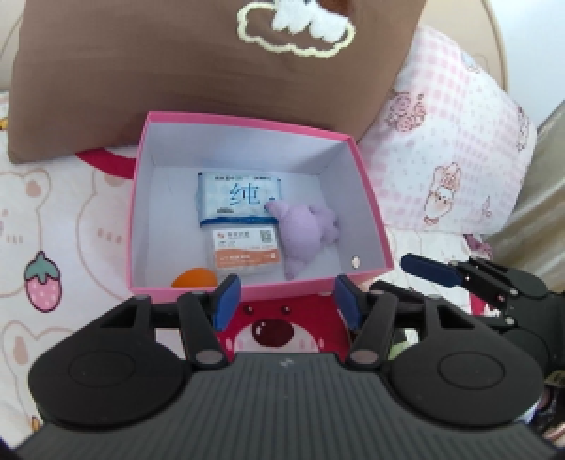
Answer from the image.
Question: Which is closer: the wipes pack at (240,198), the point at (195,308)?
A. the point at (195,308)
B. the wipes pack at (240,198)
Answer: A

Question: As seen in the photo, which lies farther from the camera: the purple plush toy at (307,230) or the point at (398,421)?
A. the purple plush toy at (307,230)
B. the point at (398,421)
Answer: A

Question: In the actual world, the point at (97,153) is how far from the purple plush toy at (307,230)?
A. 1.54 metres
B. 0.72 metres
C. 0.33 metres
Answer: C

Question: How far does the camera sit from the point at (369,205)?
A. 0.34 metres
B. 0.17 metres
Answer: A

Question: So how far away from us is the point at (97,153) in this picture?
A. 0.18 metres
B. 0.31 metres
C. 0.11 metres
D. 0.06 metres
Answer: B

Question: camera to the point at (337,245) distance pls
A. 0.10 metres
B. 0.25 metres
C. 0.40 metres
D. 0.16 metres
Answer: C

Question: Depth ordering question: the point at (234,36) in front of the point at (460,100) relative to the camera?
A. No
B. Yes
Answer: B

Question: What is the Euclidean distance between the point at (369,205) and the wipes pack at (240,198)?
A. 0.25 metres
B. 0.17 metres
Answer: B

